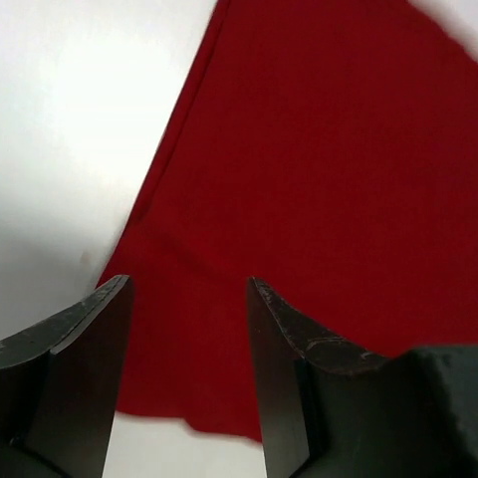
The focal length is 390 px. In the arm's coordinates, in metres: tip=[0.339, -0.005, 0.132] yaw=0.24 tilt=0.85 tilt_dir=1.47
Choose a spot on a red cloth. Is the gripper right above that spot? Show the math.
Red cloth: pixel (341, 161)
Spot straight below the gripper: (132, 251)
Gap right in the picture ≈ 0.158 m
Gap up in the picture ≈ 0.063 m
Picture right, in the arm's axes = (cos(yaw), sin(yaw)) = (cos(0.24), sin(0.24)) = (0.971, 0.238)
Picture up, in the arm's axes = (-sin(yaw), cos(yaw)) = (-0.238, 0.971)
Move = gap right × picture right + gap up × picture up = 0.158 × (0.971, 0.238) + 0.063 × (-0.238, 0.971) = (0.138, 0.099) m
New position = tip + move = (0.339, -0.005) + (0.138, 0.099) = (0.477, 0.094) m
Length of the move = √(0.138² + 0.099²) = 0.170 m
Lined up (within 0.02 m)? 0.170 ≥ 0.02, so no
